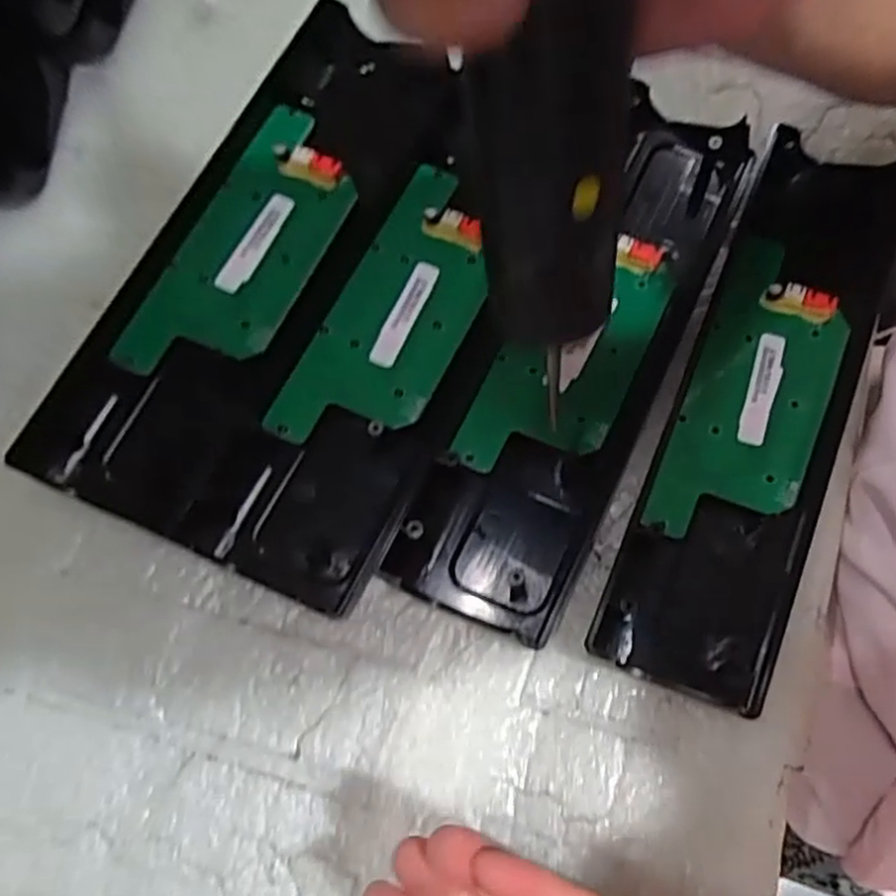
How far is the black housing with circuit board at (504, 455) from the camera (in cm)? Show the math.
Edges: (685, 124), (459, 617)
True size ≈ 21.9 cm
Apparent size = √((685 − 459)² + (617 − 124)²) = 542 px
Focal length ≈ 720 px
Distance = focal length × true size ÷ apparent size = 720 × 21.9 ÷ 542 = 29.1 cm
